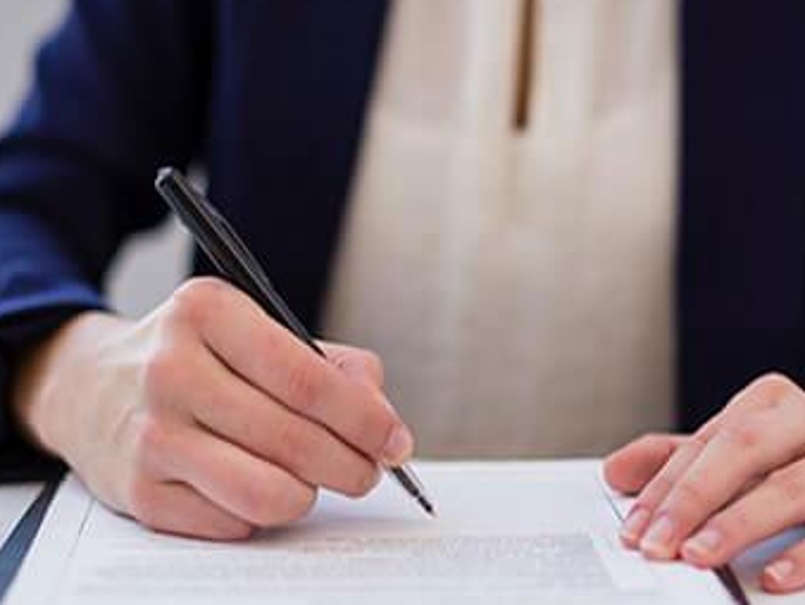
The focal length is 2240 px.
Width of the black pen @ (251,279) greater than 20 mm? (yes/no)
no
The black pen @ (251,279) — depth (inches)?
approx. 27.0 in
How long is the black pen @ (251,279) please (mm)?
approx. 132 mm
